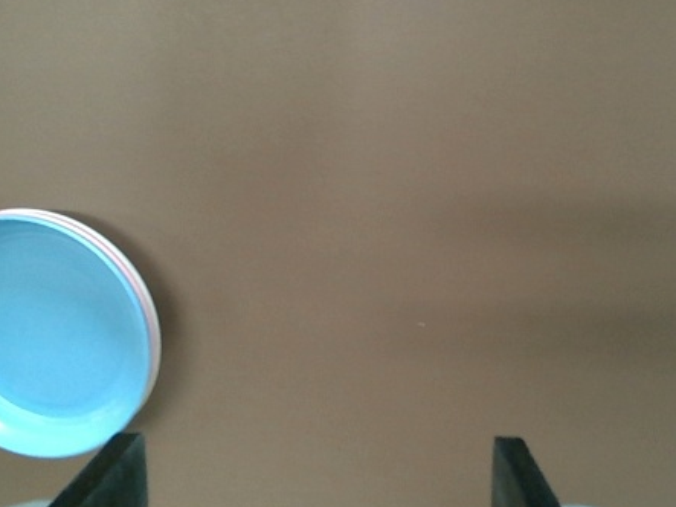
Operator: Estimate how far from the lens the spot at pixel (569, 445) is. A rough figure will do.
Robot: It's about 46 cm away.
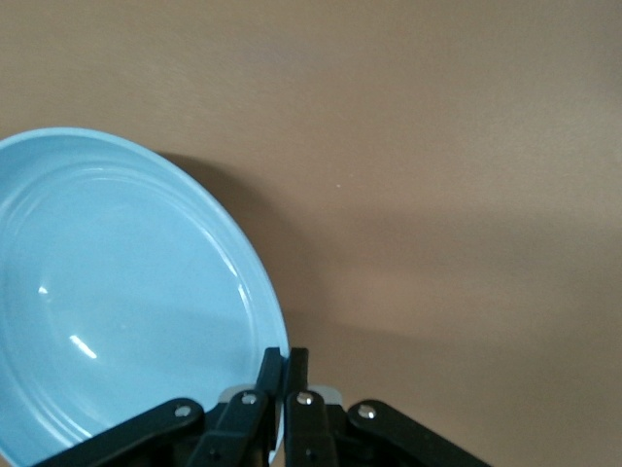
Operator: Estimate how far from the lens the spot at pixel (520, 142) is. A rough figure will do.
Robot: It's about 18 cm away.
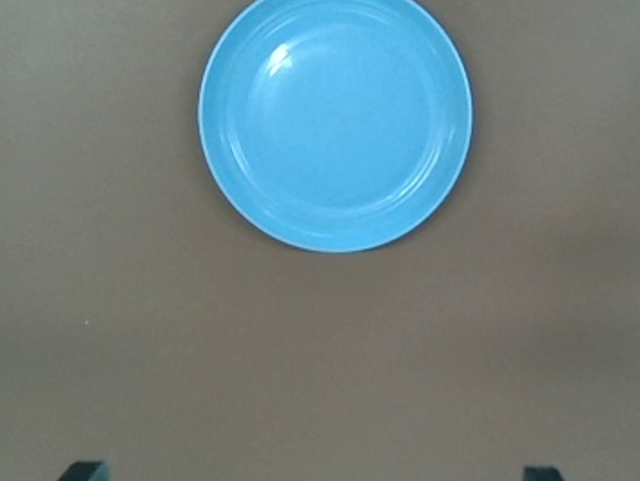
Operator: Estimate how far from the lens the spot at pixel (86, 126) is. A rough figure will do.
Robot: It's about 55 cm away.
